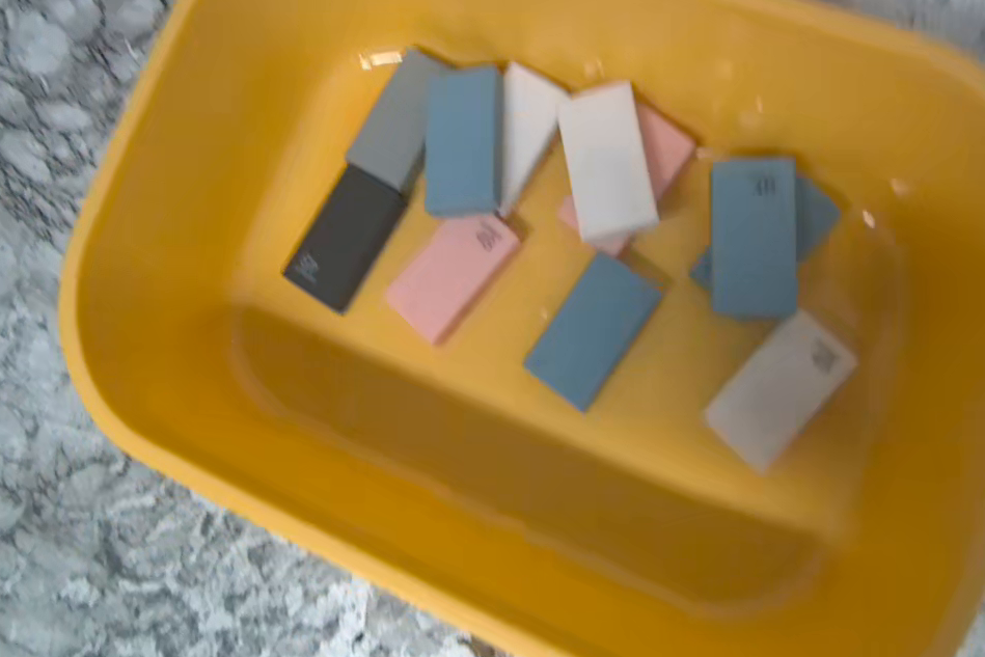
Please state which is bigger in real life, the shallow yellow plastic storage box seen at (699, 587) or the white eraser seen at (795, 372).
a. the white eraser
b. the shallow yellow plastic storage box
b. the shallow yellow plastic storage box
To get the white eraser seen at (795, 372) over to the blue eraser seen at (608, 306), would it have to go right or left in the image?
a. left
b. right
a. left
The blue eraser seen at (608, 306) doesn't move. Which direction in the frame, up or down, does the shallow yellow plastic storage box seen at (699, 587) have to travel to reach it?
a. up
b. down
a. up
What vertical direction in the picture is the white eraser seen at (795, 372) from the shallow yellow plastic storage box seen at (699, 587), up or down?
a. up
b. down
a. up
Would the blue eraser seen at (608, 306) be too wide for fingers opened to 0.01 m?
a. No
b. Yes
b. Yes
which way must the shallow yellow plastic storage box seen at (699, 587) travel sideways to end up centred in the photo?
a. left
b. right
a. left
